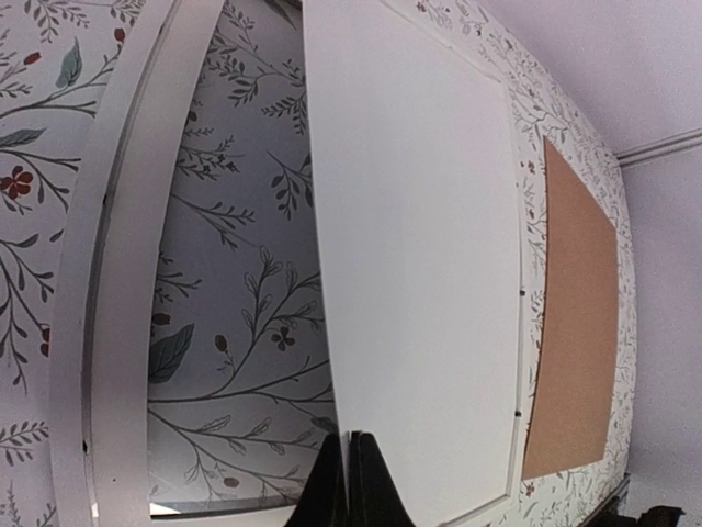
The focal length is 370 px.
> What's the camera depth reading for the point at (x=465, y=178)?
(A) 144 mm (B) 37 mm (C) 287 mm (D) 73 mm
(C)
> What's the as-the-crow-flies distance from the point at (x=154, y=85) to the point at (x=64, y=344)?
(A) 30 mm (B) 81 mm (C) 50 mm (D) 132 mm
(D)
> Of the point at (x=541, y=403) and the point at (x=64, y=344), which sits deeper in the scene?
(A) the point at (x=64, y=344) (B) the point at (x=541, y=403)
(B)
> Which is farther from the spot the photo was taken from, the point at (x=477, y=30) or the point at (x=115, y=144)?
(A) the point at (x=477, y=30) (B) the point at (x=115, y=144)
(A)
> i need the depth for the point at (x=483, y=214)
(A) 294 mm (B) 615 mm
(A)
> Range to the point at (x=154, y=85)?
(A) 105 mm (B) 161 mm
(B)
